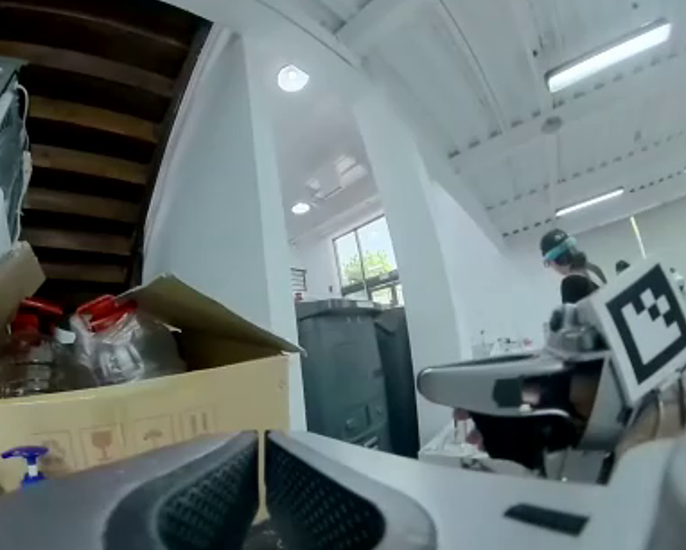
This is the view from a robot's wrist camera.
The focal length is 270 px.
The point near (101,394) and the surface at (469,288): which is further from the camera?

the surface at (469,288)

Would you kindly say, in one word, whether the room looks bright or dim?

Bright

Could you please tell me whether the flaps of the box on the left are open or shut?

The flaps of the box are open.

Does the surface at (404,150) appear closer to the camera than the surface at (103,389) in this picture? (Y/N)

N

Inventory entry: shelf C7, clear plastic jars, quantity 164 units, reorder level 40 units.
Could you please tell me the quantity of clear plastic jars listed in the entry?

164 units

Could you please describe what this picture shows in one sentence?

A gripper is in the foreground of a white-walled room, with a box of clear containers with red tops on the left, dark grey bins in the middle, and a person in a dark cap on the right.

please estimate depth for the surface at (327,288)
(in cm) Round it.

about 670 cm

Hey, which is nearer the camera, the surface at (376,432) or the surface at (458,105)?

the surface at (376,432)

